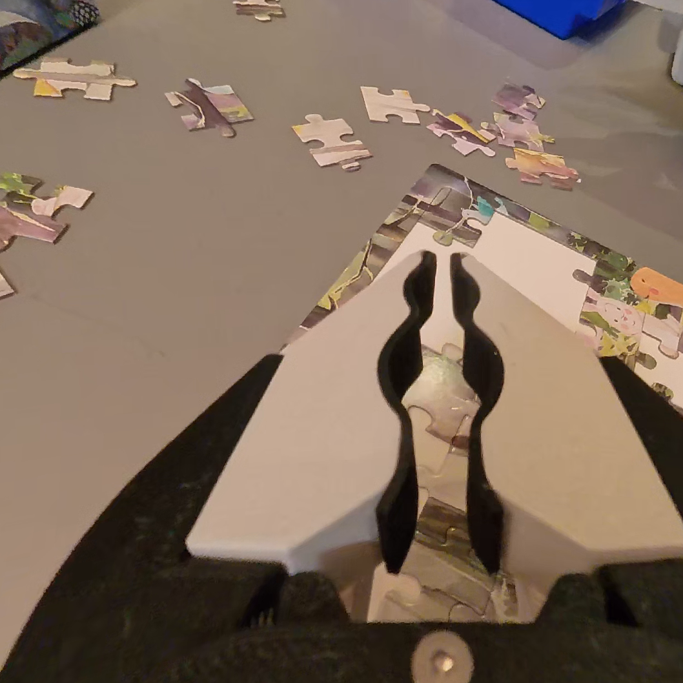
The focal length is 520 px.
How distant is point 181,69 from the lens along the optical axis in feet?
1.00

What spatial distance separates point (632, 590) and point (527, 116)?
338 mm

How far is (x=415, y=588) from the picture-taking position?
0.552 feet

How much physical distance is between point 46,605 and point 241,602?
0.02m

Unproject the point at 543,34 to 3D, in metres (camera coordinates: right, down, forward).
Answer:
(0.171, -0.259, 0.397)

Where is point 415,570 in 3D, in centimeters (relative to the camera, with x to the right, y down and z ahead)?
(2.6, 7.4, 17.1)

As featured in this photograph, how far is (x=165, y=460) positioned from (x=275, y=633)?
0.04 meters

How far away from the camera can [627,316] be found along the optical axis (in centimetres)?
23.7

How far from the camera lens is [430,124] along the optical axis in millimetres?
307

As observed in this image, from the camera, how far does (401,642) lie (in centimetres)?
5.3

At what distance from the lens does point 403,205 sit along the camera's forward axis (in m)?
0.26

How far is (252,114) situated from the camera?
0.29 m

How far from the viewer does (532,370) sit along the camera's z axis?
88 mm

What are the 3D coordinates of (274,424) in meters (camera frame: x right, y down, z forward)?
(-0.009, 0.013, 0.087)

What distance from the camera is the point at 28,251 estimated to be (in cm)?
22.9
